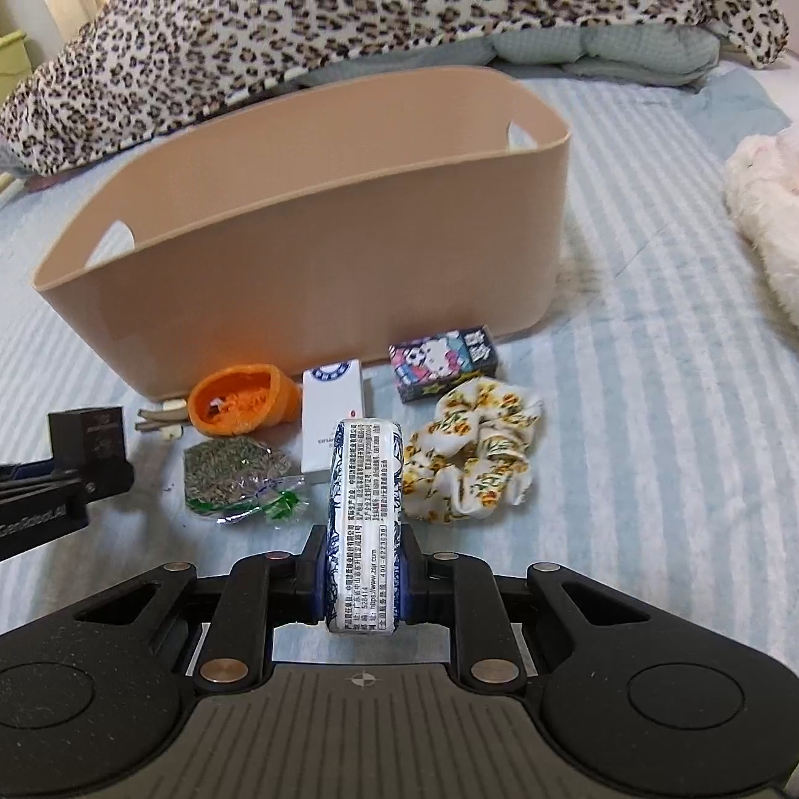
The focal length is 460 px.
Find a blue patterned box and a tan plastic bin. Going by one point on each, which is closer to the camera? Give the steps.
Blue patterned box: pixel (366, 464), depth ≈ 12.3 cm
Tan plastic bin: pixel (356, 217), depth ≈ 17.0 cm
Comparison: 12.3 < 17.0
Closer to the camera: blue patterned box
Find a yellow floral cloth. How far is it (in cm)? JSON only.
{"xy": [482, 425], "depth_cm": 20.2}
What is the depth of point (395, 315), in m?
0.22
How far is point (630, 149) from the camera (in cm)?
33.7
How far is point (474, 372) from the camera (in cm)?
21.7
